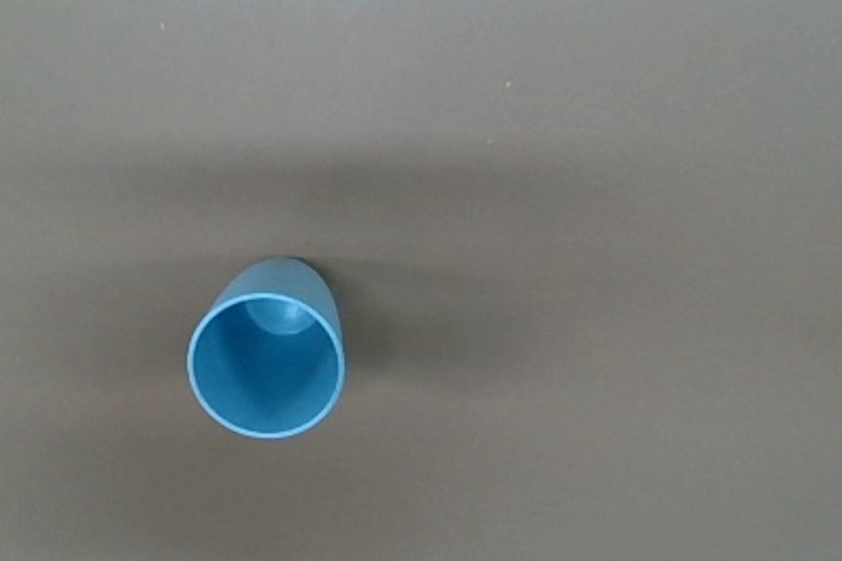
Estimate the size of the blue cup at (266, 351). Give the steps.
Real size ≈ 10.0 cm
Opposite edges: (266, 260), (266, 438)
Size in pixels = 438 - 260 = 178 px
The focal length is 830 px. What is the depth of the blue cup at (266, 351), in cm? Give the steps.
Distance = focal length * real size / size in pixels = 830 * 10.0 / 178 = 46.6 cm
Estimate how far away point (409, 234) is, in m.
0.489
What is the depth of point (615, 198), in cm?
48.0
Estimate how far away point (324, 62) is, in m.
0.454
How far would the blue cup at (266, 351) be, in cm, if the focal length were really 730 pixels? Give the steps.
Distance = focal length * real size / size in pixels = 730 * 10.0 / 178 = 41.0 cm
